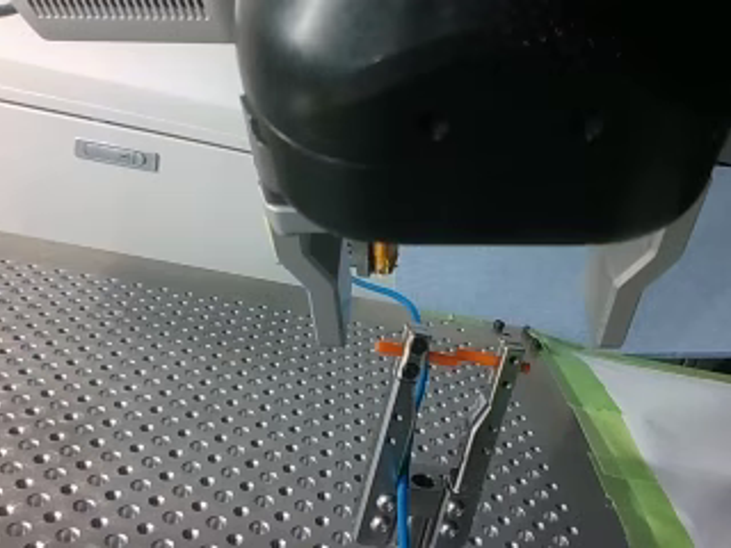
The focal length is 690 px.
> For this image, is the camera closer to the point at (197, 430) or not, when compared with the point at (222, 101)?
Yes.
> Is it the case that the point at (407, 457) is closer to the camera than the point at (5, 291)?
Yes.
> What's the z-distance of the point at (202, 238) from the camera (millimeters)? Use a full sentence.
The camera's distance to the point at (202, 238) comes out to 1109 mm.
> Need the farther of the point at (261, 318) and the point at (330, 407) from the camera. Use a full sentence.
Comparing the point at (330, 407) and the point at (261, 318), the more distant object is the point at (261, 318).
